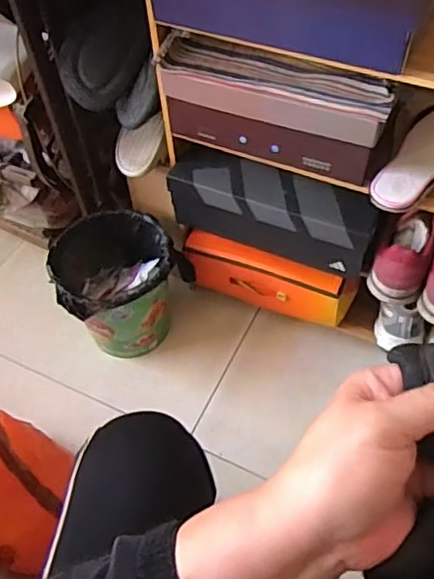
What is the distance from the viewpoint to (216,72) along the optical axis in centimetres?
81.6

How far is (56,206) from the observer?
125.6 centimetres

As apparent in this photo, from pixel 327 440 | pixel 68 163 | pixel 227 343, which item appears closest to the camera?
pixel 327 440

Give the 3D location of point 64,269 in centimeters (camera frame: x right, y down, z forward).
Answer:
(-29.3, -3.9, 111.2)

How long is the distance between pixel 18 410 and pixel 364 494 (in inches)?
38.02

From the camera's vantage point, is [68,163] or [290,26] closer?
[290,26]

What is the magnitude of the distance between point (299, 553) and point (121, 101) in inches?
32.92

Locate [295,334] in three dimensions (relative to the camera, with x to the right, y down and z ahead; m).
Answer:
(0.168, 0.095, 1.243)

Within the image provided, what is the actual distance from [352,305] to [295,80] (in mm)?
491

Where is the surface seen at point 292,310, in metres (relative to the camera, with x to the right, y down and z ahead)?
(0.150, 0.040, 1.143)

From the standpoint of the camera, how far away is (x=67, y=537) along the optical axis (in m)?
0.53

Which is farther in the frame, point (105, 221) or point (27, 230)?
point (27, 230)

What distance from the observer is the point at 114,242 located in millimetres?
1158

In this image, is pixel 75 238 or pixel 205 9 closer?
pixel 205 9

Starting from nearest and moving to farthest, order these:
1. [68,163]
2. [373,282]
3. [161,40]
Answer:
1. [161,40]
2. [373,282]
3. [68,163]

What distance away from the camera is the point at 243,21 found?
0.72 meters

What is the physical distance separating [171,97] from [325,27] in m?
0.28

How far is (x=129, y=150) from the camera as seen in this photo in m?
1.00

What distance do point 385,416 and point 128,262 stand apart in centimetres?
97.8

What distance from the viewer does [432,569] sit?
0.998ft

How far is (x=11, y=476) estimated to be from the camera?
80.0cm

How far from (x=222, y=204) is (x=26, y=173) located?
18.61 inches

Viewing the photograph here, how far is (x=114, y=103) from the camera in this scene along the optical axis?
958mm
